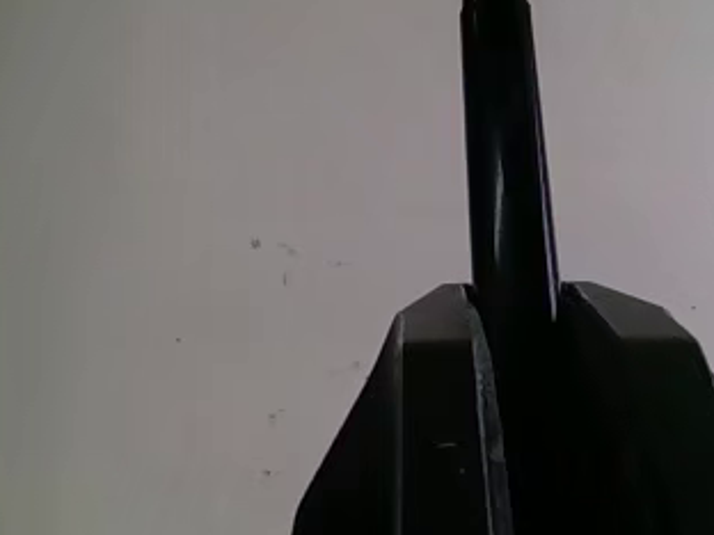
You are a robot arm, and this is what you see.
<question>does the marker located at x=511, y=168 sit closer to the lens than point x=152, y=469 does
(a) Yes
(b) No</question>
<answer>a</answer>
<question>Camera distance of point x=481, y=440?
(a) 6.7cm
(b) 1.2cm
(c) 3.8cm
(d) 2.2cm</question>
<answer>a</answer>
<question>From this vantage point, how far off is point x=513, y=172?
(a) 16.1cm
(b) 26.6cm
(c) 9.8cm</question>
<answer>c</answer>
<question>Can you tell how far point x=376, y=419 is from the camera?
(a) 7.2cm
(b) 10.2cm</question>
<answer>a</answer>
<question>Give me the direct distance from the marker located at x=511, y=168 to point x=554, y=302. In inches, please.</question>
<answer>0.6in</answer>
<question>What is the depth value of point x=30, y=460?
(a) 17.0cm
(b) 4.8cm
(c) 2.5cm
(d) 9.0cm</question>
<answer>a</answer>
